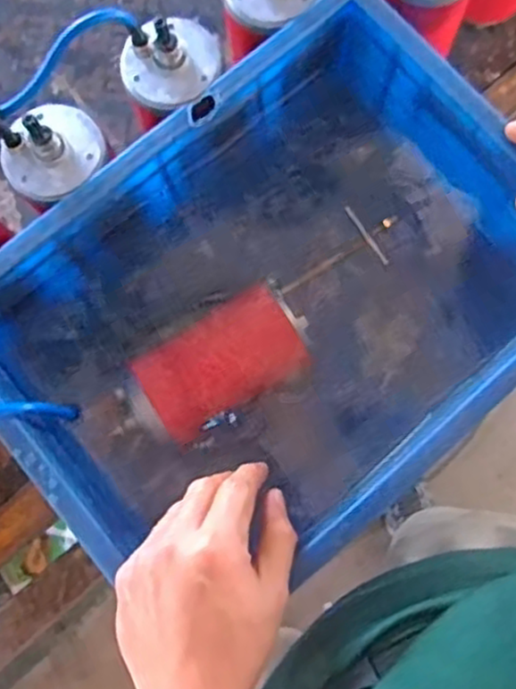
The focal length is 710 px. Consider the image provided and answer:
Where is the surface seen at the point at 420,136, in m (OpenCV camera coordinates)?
(0.133, -0.171, 0.570)

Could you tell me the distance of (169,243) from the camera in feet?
1.91

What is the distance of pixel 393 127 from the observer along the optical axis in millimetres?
593

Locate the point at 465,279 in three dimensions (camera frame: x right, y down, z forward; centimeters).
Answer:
(16.8, -5.3, 56.7)

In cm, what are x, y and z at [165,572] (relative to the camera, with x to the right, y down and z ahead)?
(-5.1, 12.6, 40.1)

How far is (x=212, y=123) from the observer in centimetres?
50.5

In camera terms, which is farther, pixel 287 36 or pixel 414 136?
pixel 414 136

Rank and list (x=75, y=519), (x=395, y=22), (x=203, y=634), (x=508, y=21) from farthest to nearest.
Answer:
1. (x=508, y=21)
2. (x=395, y=22)
3. (x=75, y=519)
4. (x=203, y=634)

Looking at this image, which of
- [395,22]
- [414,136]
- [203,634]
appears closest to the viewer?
[203,634]

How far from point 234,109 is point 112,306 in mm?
182

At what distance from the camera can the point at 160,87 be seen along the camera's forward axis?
50.1 cm

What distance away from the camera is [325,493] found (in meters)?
0.51

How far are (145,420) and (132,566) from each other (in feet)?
0.41

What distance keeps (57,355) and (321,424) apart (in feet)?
0.69

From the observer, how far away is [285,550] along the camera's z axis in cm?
43.1

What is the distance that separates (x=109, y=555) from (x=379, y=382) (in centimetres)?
22.8

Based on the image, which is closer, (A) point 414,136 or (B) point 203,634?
(B) point 203,634

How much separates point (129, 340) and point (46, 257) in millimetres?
104

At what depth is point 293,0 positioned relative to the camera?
51.1 cm

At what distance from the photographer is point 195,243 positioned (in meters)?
0.59

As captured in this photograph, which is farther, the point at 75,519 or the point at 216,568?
the point at 75,519

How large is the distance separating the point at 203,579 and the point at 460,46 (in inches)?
20.90

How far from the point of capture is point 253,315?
53.1 centimetres
